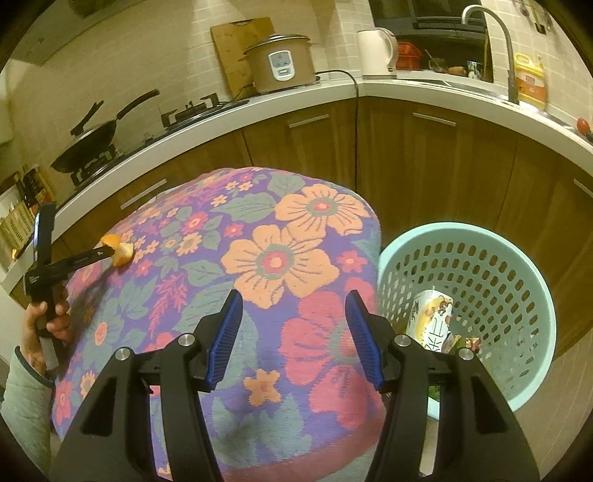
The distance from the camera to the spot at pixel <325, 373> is 0.135 metres.
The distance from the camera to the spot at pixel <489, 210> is 0.464 metres.
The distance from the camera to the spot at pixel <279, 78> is 0.692 metres.
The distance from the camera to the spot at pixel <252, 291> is 0.203 metres.
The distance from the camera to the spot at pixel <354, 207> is 0.271 metres.
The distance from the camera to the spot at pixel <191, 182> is 0.456 metres.
